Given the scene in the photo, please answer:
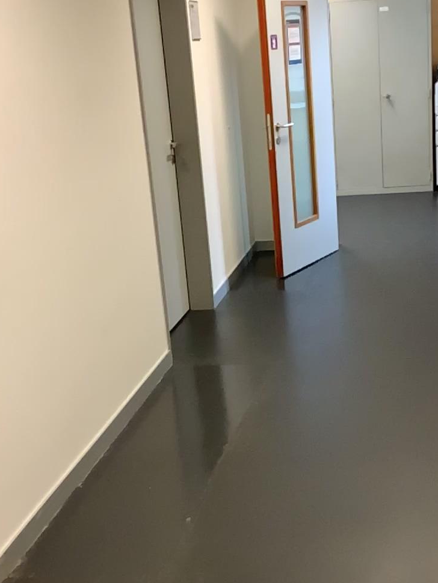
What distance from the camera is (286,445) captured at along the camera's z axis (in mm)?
3793

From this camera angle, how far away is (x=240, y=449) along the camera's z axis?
12.4 feet

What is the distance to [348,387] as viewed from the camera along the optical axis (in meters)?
4.38

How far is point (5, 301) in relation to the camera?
10.1 feet

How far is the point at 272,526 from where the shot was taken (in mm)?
3144

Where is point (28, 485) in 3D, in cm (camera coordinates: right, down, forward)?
(-64, 66, 324)

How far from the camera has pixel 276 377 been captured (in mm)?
4591

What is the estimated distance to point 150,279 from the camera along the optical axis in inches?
189

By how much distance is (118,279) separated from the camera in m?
4.22

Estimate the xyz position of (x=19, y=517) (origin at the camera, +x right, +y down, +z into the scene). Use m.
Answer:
(-0.65, 0.74, 3.16)

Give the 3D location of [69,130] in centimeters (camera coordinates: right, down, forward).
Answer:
(-56, -61, 369)

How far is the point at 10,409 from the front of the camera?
10.2 feet
